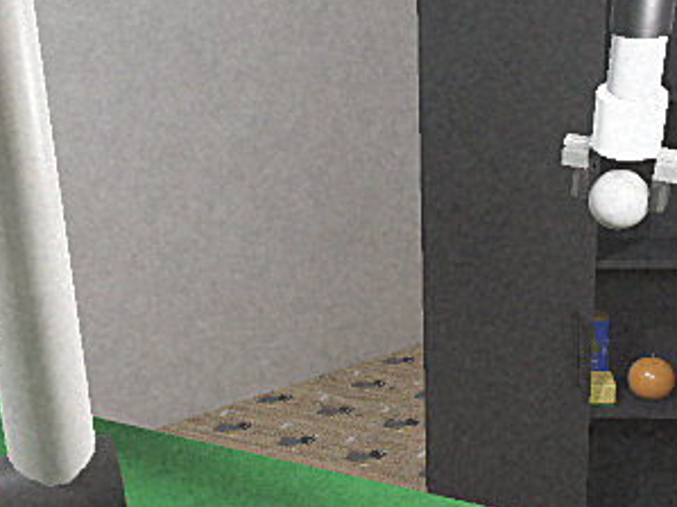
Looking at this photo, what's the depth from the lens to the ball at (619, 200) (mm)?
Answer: I'd estimate 842 mm.
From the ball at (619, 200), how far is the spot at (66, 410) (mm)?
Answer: Roughly 566 mm.
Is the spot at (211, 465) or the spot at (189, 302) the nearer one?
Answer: The spot at (211, 465) is the nearer one.
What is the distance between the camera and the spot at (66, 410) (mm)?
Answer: Roughly 459 mm.
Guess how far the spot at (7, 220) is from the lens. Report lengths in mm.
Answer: 428 mm from the camera.
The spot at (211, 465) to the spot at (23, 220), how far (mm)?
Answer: Roughly 517 mm.
